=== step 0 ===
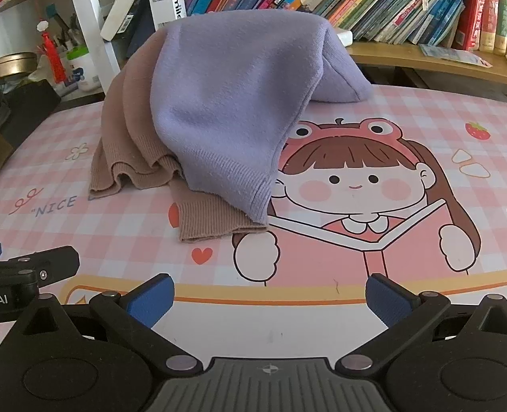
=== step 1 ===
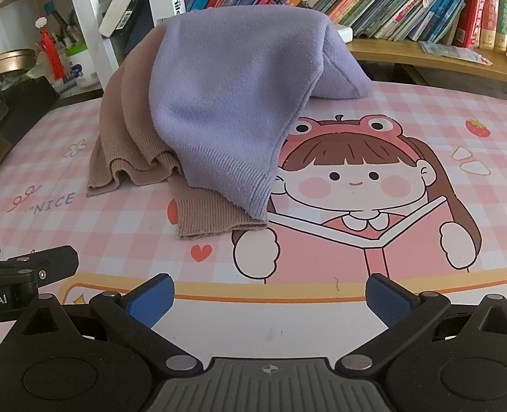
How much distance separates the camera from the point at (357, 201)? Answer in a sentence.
The distance from the camera to the point at (357, 201) comes out to 23.7 centimeters.
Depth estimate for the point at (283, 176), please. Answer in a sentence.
The point at (283, 176) appears at a camera distance of 26.8 centimeters.
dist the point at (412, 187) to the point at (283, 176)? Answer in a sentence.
The distance of the point at (412, 187) from the point at (283, 176) is about 11.8 centimeters.
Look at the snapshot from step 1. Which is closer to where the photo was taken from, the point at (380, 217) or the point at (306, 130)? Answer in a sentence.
Of the point at (380, 217) and the point at (306, 130), the camera is closer to the point at (380, 217).
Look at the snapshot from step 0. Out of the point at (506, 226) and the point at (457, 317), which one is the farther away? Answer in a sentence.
As for the point at (506, 226) and the point at (457, 317), the farther away is the point at (506, 226).
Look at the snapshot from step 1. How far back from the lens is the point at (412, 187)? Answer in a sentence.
The camera sees the point at (412, 187) at a depth of 23.9 centimeters.
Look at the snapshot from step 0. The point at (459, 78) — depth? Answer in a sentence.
From where the picture was taken, the point at (459, 78) is about 51.0 centimeters away.
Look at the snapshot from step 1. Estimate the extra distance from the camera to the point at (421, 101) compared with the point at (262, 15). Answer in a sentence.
Compared with the point at (262, 15), the point at (421, 101) is farther from the lens by 10.7 centimeters.
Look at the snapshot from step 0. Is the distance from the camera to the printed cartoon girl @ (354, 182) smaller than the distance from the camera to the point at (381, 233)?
no
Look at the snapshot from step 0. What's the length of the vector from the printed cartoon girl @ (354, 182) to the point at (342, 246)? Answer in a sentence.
The vector from the printed cartoon girl @ (354, 182) to the point at (342, 246) has a length of 7.0 centimeters.
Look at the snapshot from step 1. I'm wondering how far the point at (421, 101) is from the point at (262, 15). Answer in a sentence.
Between the point at (262, 15) and the point at (421, 101), the distance is 24.4 centimeters.
